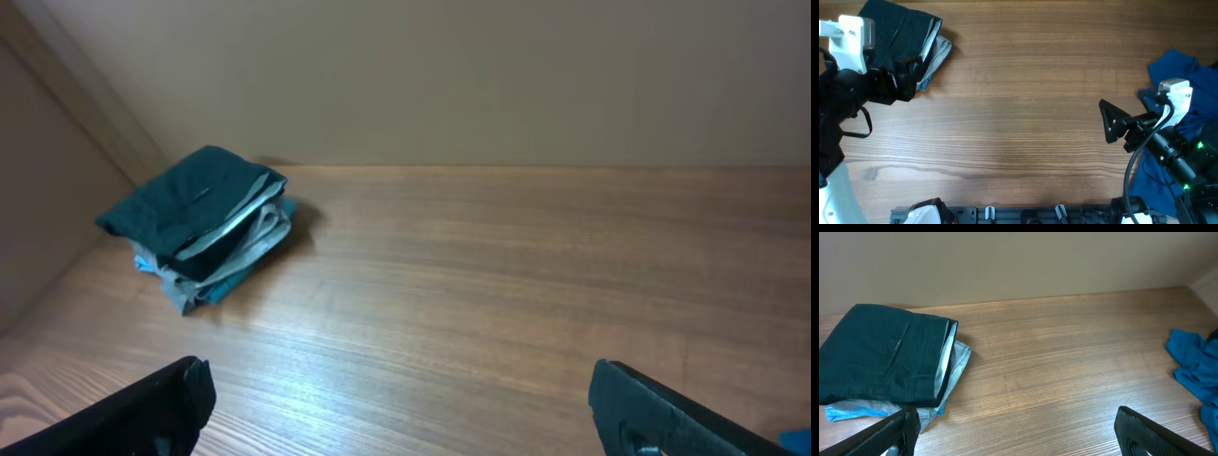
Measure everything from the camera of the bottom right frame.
Tell me whether the jaws would still fall short of the dark teal garment at column 884, row 353 once pushed 200 millimetres along their axis. Yes
For alignment with the dark teal garment at column 884, row 353, is a left correction of the hand required? Yes
